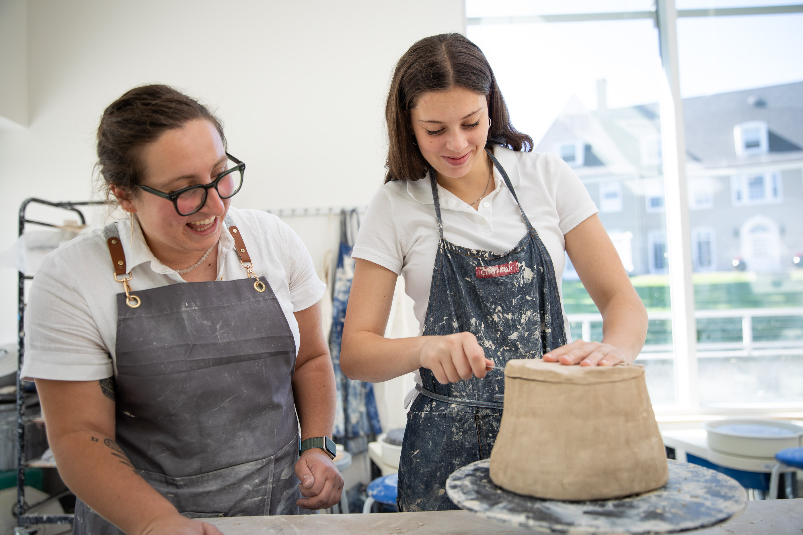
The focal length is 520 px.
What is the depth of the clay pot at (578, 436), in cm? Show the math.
Edge pixels: (490, 455), (666, 455)
Physical size ≈ 25.3 cm
Apparent size = 666 − 490 = 176 px
Depth = focal length × physical size ÷ apparent size = 520 × 25.3 ÷ 176 = 74.8 cm
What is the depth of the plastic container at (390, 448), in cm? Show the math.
Edge pixels: (403, 428), (396, 467)
Physical size ≈ 18.5 cm
Apparent size = √((403 − 396)² + (467 − 428)²) = 40 px
Depth = focal length × physical size ÷ apparent size = 520 × 18.5 ÷ 40 = 240.5 cm
